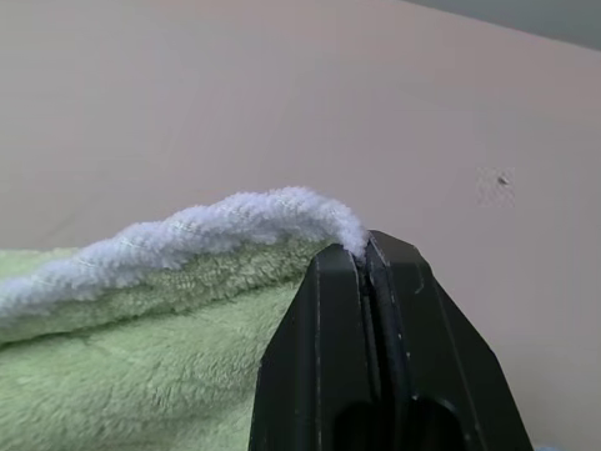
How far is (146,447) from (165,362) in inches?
0.70

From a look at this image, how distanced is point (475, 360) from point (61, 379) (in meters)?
0.07

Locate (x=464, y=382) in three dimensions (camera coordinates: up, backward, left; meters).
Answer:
(-0.020, -0.062, -0.021)

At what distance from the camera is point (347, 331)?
6.8 centimetres

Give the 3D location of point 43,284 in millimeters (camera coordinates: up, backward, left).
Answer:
(-11, -89, 46)

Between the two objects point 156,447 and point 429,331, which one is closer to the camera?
point 429,331

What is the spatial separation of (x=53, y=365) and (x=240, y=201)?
1.81 inches

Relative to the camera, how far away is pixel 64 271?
89mm

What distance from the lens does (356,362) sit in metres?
0.06

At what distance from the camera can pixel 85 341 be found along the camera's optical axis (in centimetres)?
9.3

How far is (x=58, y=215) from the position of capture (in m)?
0.26

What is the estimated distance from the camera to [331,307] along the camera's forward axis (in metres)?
0.07

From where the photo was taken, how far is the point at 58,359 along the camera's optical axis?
0.299 feet

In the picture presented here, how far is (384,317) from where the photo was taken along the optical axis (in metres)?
0.07

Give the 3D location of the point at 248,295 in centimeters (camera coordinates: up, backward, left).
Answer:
(-1.4, -9.6, 1.0)

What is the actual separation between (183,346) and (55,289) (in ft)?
0.08

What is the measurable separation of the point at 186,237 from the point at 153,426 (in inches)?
1.47

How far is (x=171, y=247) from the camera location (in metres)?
0.09

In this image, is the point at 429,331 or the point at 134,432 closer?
the point at 429,331
